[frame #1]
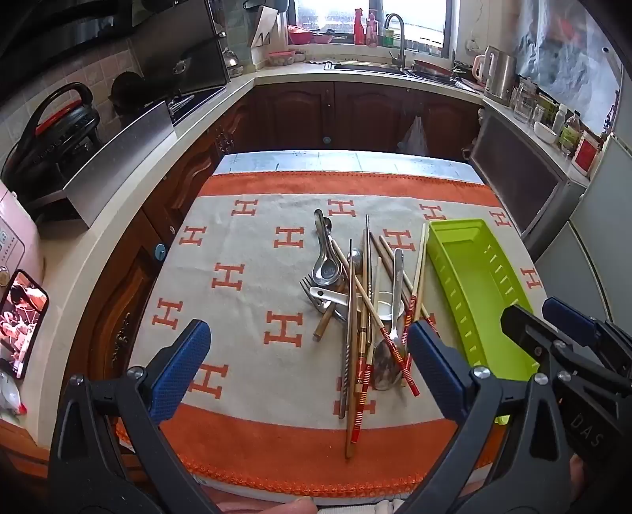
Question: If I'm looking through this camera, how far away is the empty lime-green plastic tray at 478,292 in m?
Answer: 0.296 m.

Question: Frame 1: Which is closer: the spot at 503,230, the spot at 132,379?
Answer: I'd say the spot at 132,379.

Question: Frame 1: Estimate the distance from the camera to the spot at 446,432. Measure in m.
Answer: Roughly 0.184 m.

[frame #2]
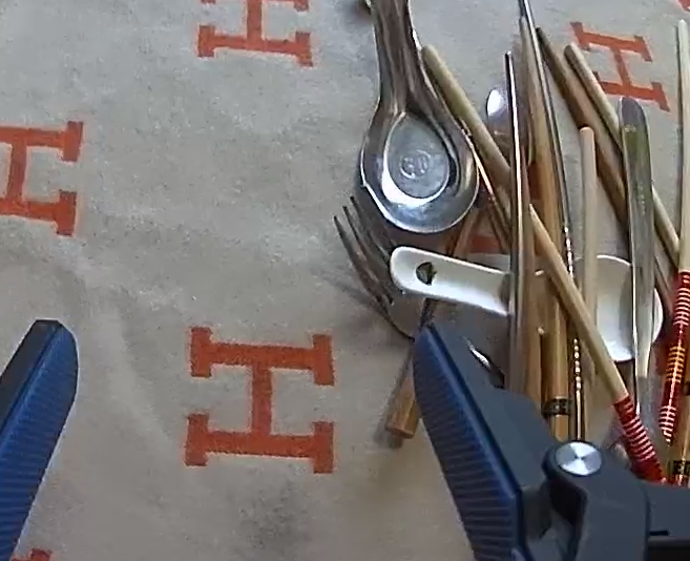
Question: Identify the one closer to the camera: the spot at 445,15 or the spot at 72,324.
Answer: That would be the spot at 72,324.

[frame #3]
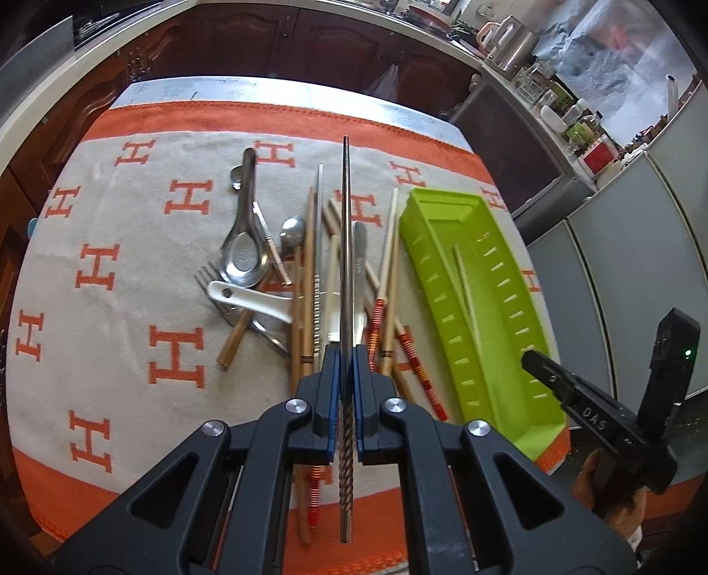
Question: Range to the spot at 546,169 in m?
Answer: That's 0.588 m.

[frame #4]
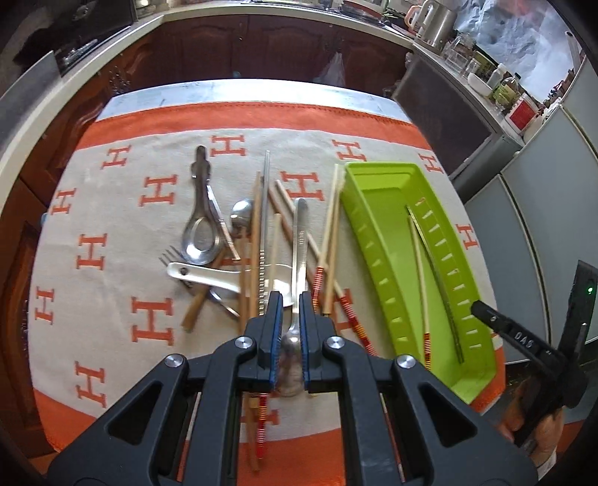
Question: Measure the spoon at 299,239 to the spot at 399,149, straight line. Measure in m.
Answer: That's roughly 0.261 m.

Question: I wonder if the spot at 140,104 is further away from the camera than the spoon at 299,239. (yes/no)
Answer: yes

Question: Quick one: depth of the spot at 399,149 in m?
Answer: I'd say 0.350 m.

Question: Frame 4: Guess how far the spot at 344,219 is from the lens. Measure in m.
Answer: Maybe 0.261 m.

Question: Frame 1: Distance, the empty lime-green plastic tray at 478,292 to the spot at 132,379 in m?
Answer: About 0.395 m apart.

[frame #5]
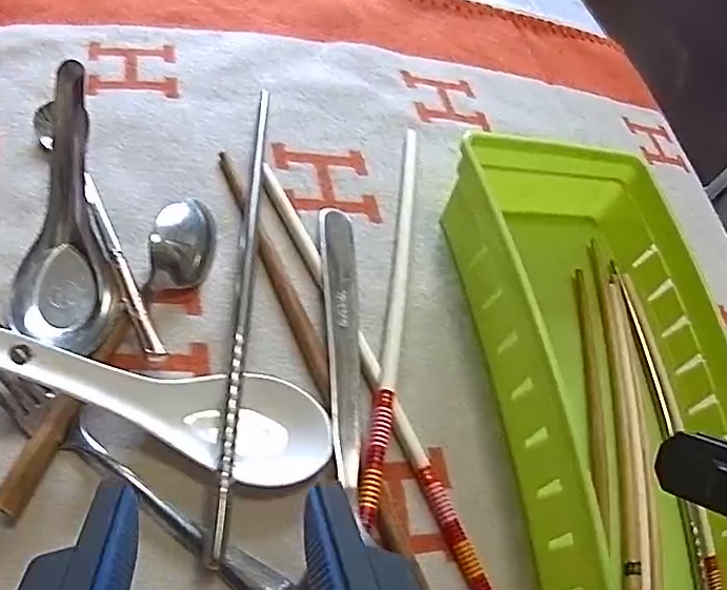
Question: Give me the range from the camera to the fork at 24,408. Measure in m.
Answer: Approximately 0.199 m.

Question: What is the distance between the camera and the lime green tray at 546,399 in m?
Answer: 0.230 m.

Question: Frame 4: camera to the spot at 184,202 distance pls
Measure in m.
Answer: Maybe 0.236 m.

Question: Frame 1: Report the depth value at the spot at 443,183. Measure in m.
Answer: It's about 0.465 m away.

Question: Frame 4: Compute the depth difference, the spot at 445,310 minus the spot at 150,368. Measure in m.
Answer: Around 0.072 m, I think.

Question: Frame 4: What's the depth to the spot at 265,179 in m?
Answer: The spot at 265,179 sits about 0.266 m away.

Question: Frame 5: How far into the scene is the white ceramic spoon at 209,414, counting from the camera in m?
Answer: It's roughly 0.217 m from the lens.

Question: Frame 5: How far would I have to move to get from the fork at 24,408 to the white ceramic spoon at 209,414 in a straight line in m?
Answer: It's about 0.066 m.

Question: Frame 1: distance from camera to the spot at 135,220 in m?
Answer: Maybe 0.373 m.

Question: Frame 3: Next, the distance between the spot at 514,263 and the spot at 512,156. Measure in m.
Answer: They're about 0.677 m apart.

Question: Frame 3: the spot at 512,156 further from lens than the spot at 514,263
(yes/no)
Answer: yes

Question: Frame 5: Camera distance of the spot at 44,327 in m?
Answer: Close to 0.215 m.

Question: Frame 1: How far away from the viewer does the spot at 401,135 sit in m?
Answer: It's roughly 1.018 m from the lens.

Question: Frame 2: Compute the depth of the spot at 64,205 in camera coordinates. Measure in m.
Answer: 0.204 m or so.

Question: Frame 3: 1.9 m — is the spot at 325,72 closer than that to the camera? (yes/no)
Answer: yes

